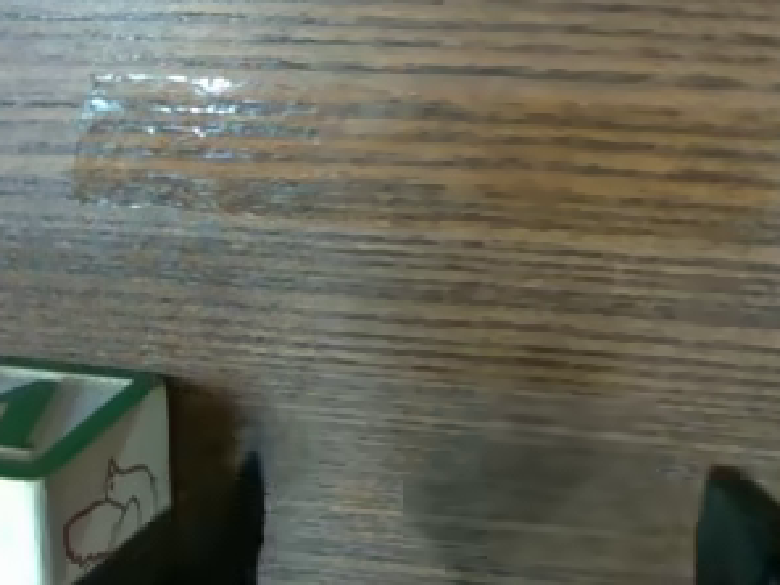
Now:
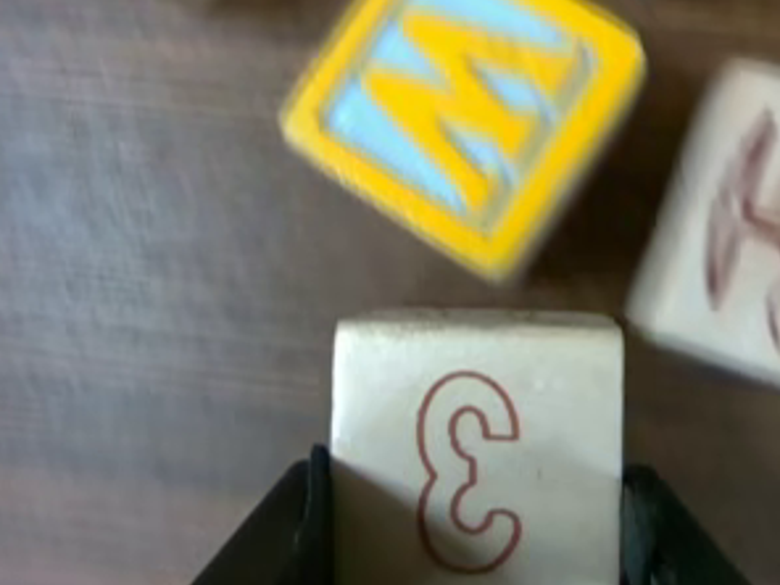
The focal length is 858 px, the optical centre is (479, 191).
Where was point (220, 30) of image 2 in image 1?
out of view
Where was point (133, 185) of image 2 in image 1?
out of view
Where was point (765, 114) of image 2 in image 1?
moved
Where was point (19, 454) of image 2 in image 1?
out of view
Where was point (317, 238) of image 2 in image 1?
out of view
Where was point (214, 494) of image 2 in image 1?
out of view
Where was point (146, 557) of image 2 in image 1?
out of view
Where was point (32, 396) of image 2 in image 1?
out of view
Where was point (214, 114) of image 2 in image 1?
out of view
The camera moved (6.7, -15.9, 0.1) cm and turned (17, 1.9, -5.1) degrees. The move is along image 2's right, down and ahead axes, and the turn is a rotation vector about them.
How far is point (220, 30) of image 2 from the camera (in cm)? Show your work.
Match in image 1: out of view, so can't triangulate
Estimated depth ≈ 12.9 cm
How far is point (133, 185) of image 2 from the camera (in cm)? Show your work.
Match in image 1: out of view, so can't triangulate
Estimated depth ≈ 12.7 cm
